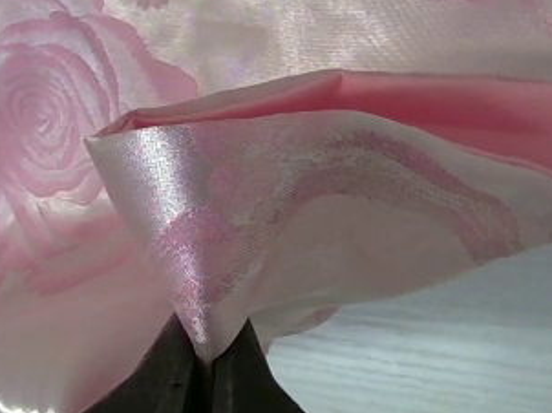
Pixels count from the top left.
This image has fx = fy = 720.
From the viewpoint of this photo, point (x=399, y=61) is 21 cm away.
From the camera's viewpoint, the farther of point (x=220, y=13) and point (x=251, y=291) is point (x=220, y=13).
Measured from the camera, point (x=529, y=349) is 21 cm away.
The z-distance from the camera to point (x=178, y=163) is 12 cm.
